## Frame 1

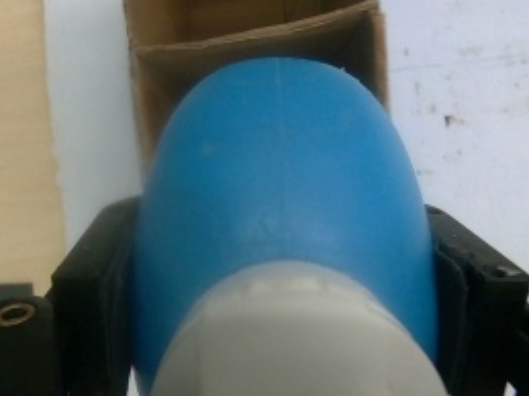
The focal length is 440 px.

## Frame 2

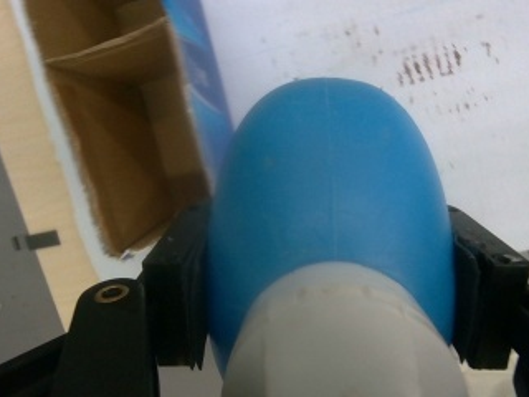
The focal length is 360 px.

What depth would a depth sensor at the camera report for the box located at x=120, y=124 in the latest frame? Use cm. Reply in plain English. The camera is 35.2cm from the box located at x=120, y=124 in the latest frame.
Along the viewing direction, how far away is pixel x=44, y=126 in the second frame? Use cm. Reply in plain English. Close to 45.1cm.
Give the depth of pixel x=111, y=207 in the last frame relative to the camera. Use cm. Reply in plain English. 30.5cm, roughly.
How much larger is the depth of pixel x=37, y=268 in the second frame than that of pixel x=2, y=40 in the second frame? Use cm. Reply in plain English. By about 68.1cm.
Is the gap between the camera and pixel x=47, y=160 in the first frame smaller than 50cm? Yep.
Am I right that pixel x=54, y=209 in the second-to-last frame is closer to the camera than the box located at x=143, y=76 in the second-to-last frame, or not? Nope.
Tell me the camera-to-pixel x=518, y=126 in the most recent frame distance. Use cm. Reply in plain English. It's 39.0cm away.
